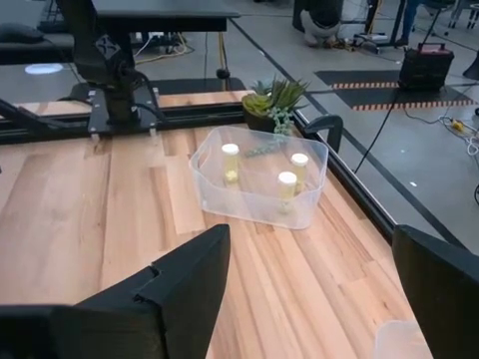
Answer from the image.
The fingertips would come level with the white cap at [299, 159] after a forward move of 0.405 metres.
Distance from the fingertips to the bottle at [285, 176]: 0.378 metres.
